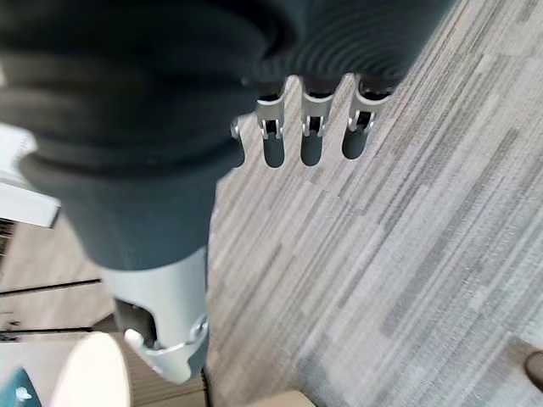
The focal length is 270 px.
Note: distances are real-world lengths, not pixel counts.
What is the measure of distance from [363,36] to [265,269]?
2.722 feet

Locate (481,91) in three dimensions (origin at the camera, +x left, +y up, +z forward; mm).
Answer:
(-502, 279, 602)

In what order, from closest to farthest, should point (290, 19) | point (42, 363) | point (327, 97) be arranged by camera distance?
point (290, 19)
point (327, 97)
point (42, 363)

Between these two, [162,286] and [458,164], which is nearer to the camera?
[162,286]

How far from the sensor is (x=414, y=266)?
23.70 inches

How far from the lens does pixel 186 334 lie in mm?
93

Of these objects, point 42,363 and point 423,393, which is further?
point 42,363

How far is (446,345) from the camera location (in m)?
0.532

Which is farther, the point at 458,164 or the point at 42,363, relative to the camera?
the point at 42,363

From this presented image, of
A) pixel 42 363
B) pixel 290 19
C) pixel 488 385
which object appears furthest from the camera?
pixel 42 363

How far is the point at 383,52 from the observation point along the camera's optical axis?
0.239ft

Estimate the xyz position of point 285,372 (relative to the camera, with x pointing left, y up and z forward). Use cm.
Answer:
(-7.4, -42.9, 73.2)

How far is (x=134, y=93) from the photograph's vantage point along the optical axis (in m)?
0.042

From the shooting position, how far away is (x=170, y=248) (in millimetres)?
61

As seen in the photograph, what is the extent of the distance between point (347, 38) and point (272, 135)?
12.0 cm

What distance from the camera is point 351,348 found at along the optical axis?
64.2 centimetres

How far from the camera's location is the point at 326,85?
12.1 cm

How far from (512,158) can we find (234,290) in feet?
2.631

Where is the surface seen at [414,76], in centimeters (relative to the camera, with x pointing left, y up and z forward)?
(-41.0, 36.5, 70.9)

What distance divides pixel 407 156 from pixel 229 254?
0.643 metres

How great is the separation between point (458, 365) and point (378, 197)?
386mm

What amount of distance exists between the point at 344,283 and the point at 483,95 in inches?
20.96

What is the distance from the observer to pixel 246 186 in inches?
40.16
